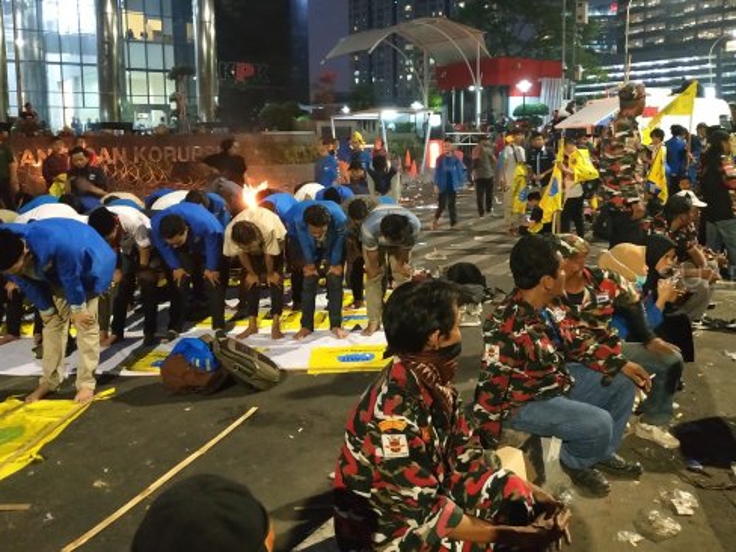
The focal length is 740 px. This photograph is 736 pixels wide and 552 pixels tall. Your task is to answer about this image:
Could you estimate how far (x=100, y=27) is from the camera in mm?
23881

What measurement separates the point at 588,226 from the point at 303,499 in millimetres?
11847

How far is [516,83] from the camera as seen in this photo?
134ft

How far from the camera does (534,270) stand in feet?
12.5

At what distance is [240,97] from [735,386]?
1895 inches

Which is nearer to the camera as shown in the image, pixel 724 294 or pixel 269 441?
pixel 269 441

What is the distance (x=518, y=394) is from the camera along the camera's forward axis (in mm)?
3923

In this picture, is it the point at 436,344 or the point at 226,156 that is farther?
the point at 226,156

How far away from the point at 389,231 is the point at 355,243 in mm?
1066

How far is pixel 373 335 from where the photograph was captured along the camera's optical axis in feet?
25.3

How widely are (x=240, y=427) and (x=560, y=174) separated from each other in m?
7.11

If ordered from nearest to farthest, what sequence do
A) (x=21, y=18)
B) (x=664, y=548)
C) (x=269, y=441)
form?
(x=664, y=548) → (x=269, y=441) → (x=21, y=18)

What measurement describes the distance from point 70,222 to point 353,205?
288cm

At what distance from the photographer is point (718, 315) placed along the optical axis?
26.7 feet

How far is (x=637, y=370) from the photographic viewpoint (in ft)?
13.8

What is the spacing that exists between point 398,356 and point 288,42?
2042 inches

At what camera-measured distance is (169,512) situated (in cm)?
155

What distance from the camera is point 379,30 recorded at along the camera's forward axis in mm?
22466

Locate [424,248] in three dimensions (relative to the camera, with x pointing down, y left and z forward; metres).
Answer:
(-0.49, -1.00, 12.98)

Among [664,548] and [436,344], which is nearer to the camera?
[436,344]

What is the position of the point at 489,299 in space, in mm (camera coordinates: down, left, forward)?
(292, -1518, 9210)

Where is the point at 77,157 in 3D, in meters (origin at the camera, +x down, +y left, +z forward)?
(-1.60, 3.93, 10.04)

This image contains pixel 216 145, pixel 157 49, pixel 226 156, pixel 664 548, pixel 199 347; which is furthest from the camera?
pixel 157 49
